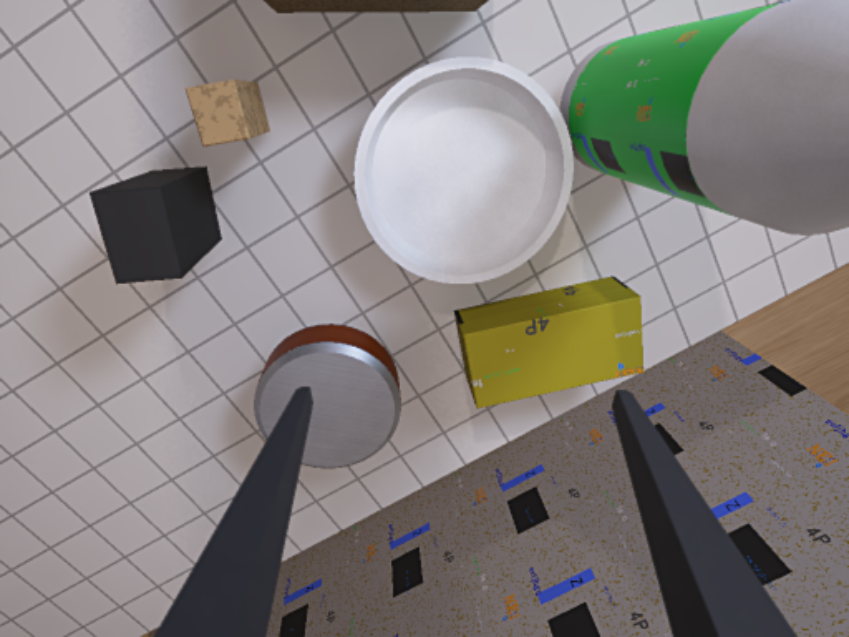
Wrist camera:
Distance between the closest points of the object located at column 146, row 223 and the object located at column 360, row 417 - 0.07m
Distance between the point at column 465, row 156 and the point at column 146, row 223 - 0.16m
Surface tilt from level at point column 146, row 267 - 0°
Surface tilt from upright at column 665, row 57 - 0°
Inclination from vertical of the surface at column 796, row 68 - 27°
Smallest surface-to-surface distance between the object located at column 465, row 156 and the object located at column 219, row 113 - 0.05m
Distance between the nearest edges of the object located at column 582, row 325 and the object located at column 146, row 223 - 0.14m
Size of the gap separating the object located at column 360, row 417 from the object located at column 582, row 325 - 0.04m
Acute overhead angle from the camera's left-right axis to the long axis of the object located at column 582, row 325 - 11°
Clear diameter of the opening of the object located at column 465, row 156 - 0.10m
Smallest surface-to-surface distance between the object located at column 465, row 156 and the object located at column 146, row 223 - 0.08m
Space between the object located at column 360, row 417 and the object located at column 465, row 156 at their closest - 0.05m
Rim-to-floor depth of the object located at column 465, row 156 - 0.02m
